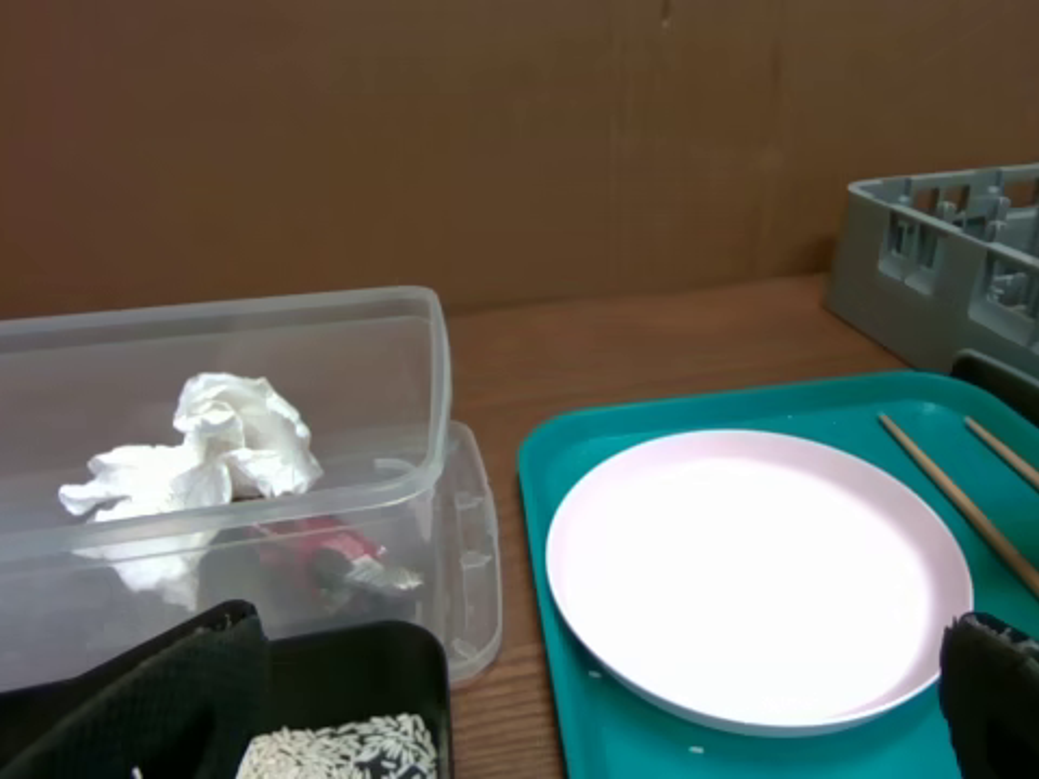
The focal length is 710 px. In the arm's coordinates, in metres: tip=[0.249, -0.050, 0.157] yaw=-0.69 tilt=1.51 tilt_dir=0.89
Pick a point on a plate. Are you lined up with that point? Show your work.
Plate: pixel (747, 568)
Going straight down, the gripper lands: below the picture
Gap right in the picture ≈ 0.065 m
Gap up in the picture ≈ 0.182 m
Picture right, in the arm's axes = (cos(yaw), sin(yaw)) = (cos(-0.69), sin(-0.69)) = (0.771, -0.637)
Picture up, in the arm's axes = (-sin(yaw), cos(yaw)) = (0.637, 0.771)
Move = gap right × picture right + gap up × picture up = 0.065 × (0.771, -0.637) + 0.182 × (0.637, 0.771) = (0.166, 0.099) m
Target = tip + move = (0.249, -0.050) + (0.166, 0.099) = (0.415, 0.049) m
Distance to move = √(0.166² + 0.099²) = 0.193 m
Lined up (within 0.02 m)? 0.193 ≥ 0.02, so no
